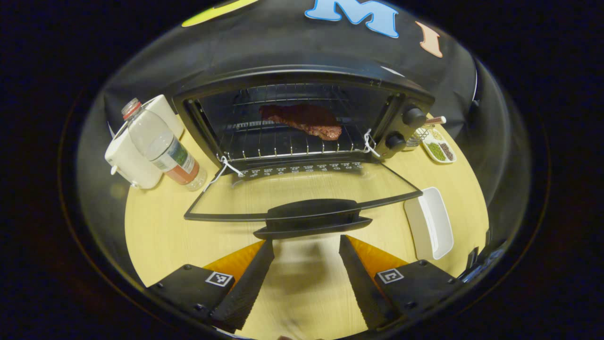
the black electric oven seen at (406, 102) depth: 0.136 m
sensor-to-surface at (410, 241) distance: 0.200 m
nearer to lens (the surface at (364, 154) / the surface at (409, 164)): the surface at (364, 154)
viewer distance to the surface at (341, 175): 0.257 m
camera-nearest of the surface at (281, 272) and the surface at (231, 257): the surface at (231, 257)
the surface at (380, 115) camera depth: 0.180 m
